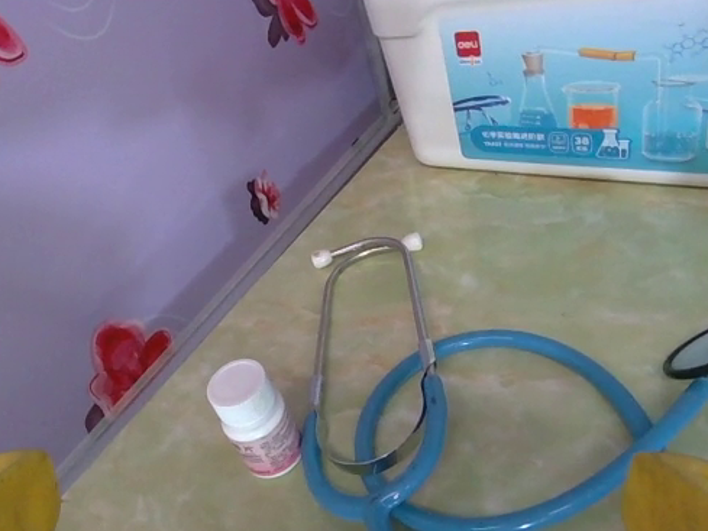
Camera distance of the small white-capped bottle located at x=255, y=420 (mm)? 228 millimetres
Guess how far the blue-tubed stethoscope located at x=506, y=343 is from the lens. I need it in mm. 275 millimetres
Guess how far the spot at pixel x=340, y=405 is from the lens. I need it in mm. 274 millimetres
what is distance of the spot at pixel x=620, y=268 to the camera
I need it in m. 0.302 metres
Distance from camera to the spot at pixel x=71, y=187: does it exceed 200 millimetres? yes
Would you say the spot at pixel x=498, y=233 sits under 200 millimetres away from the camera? no
